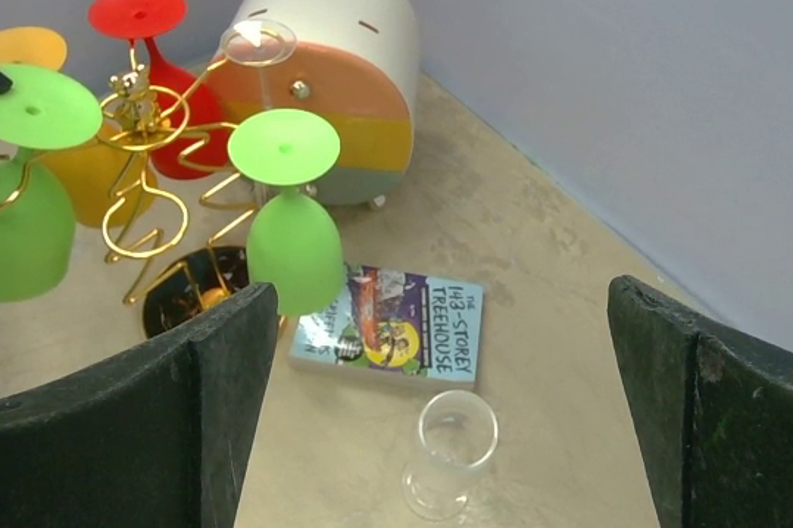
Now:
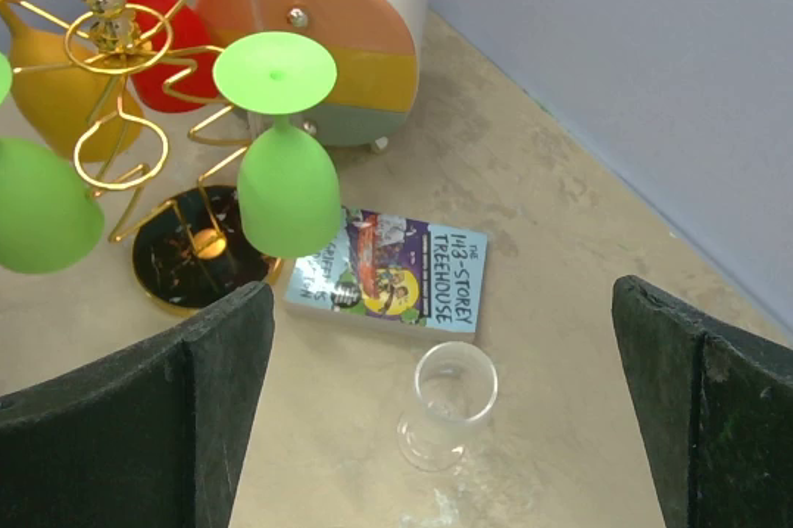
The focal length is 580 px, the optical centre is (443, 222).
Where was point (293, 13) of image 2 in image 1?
[296, 86]
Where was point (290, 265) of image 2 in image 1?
[294, 322]
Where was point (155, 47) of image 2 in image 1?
[173, 124]
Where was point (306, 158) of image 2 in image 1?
[311, 220]
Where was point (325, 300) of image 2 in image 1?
[329, 354]
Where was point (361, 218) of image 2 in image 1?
[361, 273]
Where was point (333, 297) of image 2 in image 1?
[336, 351]
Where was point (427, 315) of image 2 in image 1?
[428, 366]
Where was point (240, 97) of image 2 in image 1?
[252, 170]
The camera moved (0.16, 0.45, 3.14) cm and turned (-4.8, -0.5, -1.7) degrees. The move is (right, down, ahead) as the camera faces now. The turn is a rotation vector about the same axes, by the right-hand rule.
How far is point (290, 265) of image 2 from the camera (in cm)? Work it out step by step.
Same point in image 1: (294, 322)
Lens distortion: small
Corrected for the turn = (294, 322) rotated by (4.8, 0.5, 1.7) degrees = (299, 268)
Parallax in x = 299 - 290 = 9 px, too small to triangulate
Depth by eye ≈ 62.3 cm
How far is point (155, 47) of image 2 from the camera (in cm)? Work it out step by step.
Same point in image 1: (173, 124)
Lens distortion: small
Corrected for the turn = (173, 124) rotated by (4.8, 0.5, 1.7) degrees = (178, 66)
Parallax in x = 178 - 155 = 23 px
Pixels from centre = 178 - 443 = -265 px
Depth = (focal length × move right - pixels from centre × move ahead) / parallax = (580 × 0.16 - (-265) × 3.14) / 23 = (92.8 - (-832.1)) / 23 = 924.9 / 23 = 40.2 cm
